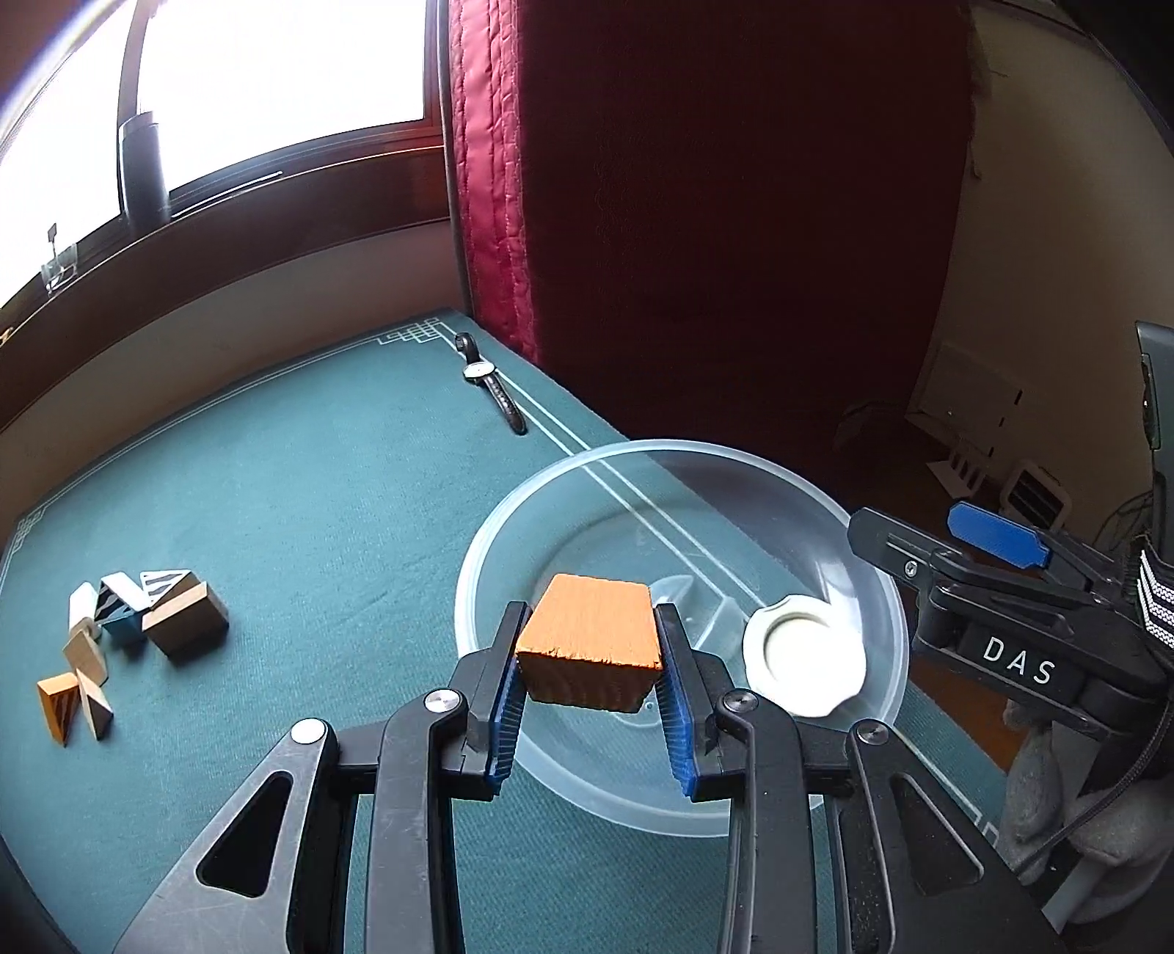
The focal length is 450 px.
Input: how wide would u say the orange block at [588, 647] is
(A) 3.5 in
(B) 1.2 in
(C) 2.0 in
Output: B
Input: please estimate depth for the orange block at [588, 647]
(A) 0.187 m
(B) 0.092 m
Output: B
